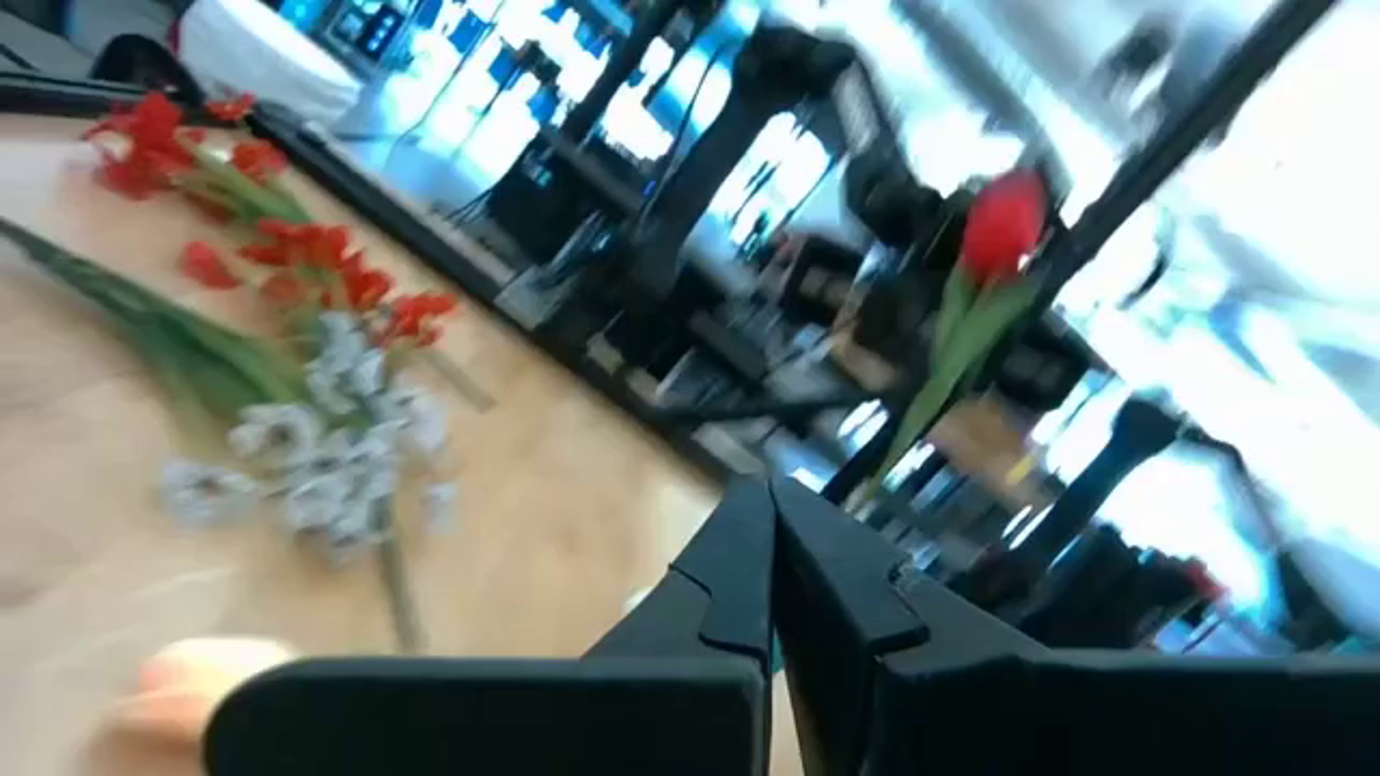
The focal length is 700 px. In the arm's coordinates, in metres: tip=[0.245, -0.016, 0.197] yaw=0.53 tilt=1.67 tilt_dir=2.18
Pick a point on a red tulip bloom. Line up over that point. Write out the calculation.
Red tulip bloom: at (1003, 227)
Where the gripper would land: below the picture
Gap right in the picture ~ 0.101 m
Gap up in the picture ~ 0.330 m
Picture right, in the arm's axes = (cos(yaw), sin(yaw)) = (cos(0.53), sin(0.53)) = (0.863, 0.506)
Picture up, in the arm's axes = (-sin(yaw), cos(yaw)) = (-0.506, 0.863)
Move = gap right * picture right + gap up * picture up = 0.101 * (0.863, 0.506) + 0.330 * (-0.506, 0.863) = (-0.080, 0.336) m
New position = tip + move = (0.245, -0.016) + (-0.080, 0.336) = (0.165, 0.320) m
Length of the move = sqrt((-0.080)**2 + 0.336**2) = 0.345 m
Lined up before the move (within 0.02 m)? 0.345 >= 0.02, so no
